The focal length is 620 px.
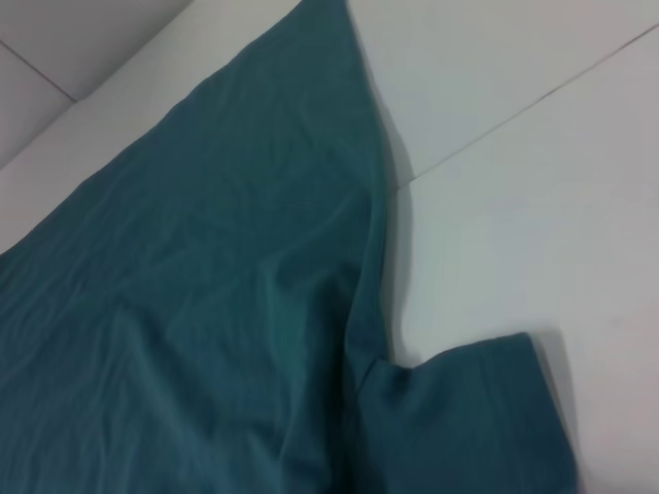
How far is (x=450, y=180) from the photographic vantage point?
32.8 cm

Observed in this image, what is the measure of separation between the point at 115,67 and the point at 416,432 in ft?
2.623

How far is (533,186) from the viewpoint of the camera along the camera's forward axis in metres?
0.289

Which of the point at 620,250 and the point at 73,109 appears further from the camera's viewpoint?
the point at 73,109

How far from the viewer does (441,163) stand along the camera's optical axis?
13.51 inches

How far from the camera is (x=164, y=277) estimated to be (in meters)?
0.467

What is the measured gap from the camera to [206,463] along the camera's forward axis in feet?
1.048

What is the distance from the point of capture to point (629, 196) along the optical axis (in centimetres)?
25.5

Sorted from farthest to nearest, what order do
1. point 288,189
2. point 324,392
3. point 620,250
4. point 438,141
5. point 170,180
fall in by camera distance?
1. point 170,180
2. point 288,189
3. point 438,141
4. point 324,392
5. point 620,250

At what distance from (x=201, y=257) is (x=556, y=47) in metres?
0.267

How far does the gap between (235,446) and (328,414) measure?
0.205 ft

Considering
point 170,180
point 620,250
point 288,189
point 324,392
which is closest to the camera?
point 620,250

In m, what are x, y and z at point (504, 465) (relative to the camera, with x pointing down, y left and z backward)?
(0.077, -0.060, -0.224)

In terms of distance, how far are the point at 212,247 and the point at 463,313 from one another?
0.737 feet

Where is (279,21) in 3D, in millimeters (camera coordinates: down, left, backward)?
(-219, 53, -600)

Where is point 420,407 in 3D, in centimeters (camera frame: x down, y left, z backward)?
(6.5, -3.5, -25.9)

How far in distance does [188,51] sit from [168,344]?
1.455ft

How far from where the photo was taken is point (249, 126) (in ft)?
1.686

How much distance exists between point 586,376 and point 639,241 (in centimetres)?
5.8

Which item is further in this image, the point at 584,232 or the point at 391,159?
the point at 391,159

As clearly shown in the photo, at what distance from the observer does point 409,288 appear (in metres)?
0.304

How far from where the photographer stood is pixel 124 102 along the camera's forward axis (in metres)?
0.791
